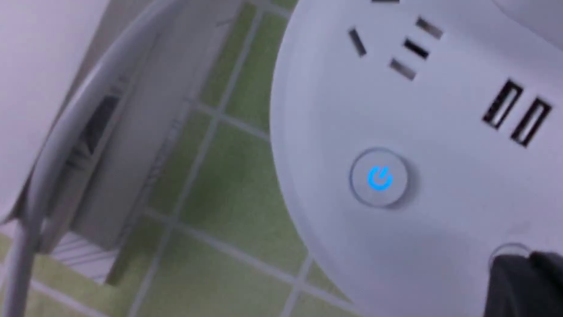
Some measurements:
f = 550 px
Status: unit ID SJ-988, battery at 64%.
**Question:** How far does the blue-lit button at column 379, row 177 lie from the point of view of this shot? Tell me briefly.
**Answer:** That's 145 millimeters.

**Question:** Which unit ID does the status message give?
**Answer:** SJ-988

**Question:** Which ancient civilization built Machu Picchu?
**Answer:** The Inca

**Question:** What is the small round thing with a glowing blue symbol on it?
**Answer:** It's a power button.

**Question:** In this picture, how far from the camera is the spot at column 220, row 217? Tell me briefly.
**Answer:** Looks like 187 millimeters.

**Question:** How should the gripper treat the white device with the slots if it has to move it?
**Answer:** Hold it gently by its outer edge and avoid pressing the button or poking into the slots.

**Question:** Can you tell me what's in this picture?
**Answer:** A rounded white device with a lit button and several dark slots sits on a green surface with a grid of pale lines, next to a white object and a thick pale curved band or tube.

